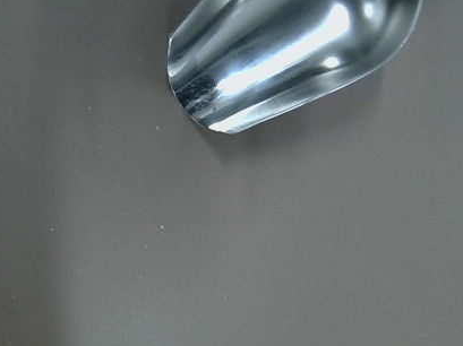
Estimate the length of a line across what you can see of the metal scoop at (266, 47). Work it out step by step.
Physical size ≈ 13.0 cm
Opposite edges: (169, 47), (400, 47)
Apparent size = 400 - 169 = 231 px
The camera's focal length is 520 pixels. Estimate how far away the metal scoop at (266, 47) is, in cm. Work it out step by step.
Distance = focal length · physical size / apparent size = 520 · 13.0 / 231 = 29.3 cm
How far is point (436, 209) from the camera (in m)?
0.340
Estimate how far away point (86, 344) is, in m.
0.341
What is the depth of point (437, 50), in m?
0.330
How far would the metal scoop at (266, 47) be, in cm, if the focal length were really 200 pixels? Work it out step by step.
Distance = focal length · physical size / apparent size = 200 · 13.0 / 231 = 11.3 cm
